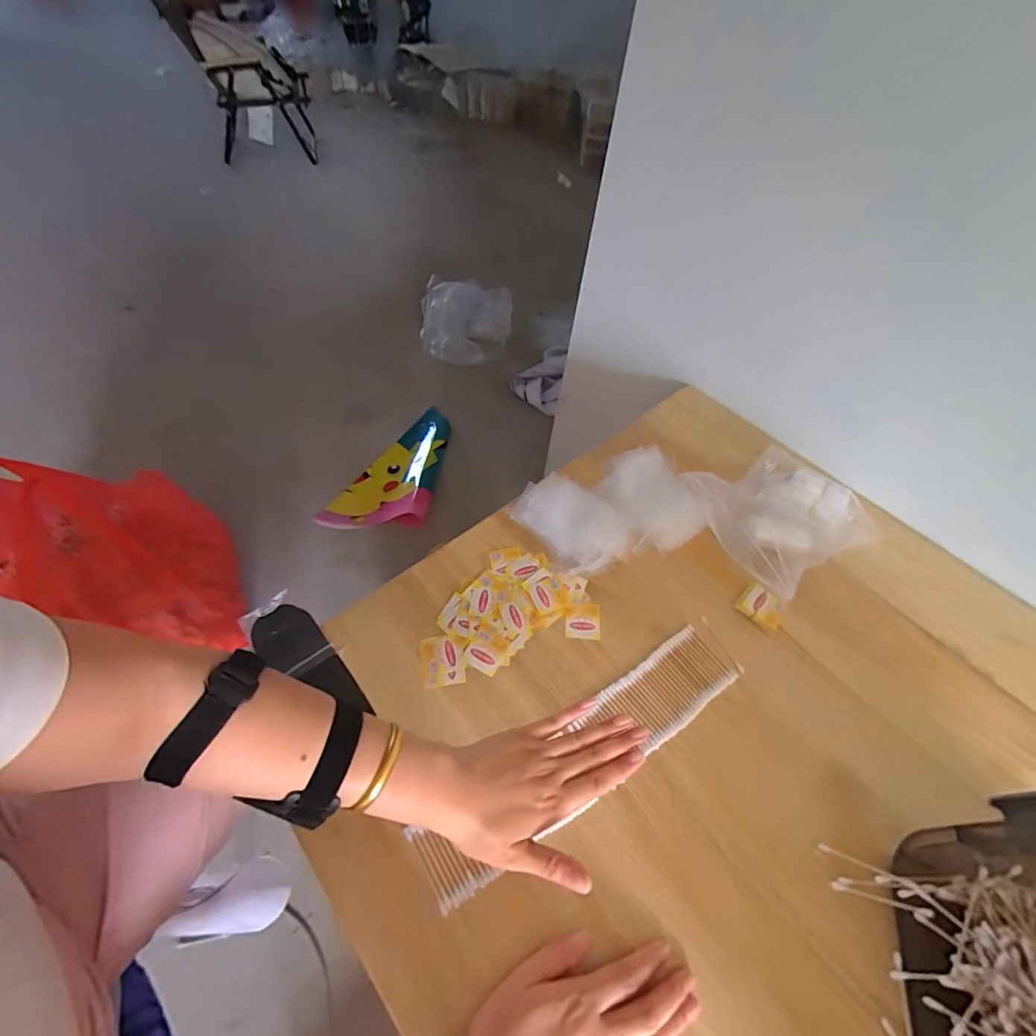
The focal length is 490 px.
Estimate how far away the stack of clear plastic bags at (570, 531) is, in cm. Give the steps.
Edges: (531, 483), (613, 562)
Actual span ≈ 14.4 cm
Span in the image = √((613 − 531)² + (562 − 483)²) = 114 px
Distance from the camera = focal length × actual span / span in the image = 490 × 14.4 / 114 = 61.9 cm
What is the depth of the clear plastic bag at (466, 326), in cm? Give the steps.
Edges: (422, 321), (511, 321)
Actual span ≈ 29.0 cm
Span in the image = 511 − 422 = 89 px
Distance from the camera = focal length × actual span / span in the image = 490 × 29.0 / 89 = 159.7 cm
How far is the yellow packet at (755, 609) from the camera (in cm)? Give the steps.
Edges: (740, 594), (779, 625)
Actual span ≈ 5.7 cm
Span in the image = √((779 − 740)² + (625 − 594)²) = 50 px
Distance from the camera = focal length × actual span / span in the image = 490 × 5.7 / 50 = 55.9 cm
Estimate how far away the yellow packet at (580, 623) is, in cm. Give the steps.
Edges: (586, 602), (585, 640)
Actual span ≈ 4.3 cm
Span in the image = √((586 − 585)² + (640 − 602)²) = 38 px
Distance from the camera = focal length × actual span / span in the image = 490 × 4.3 / 38 = 55.4 cm
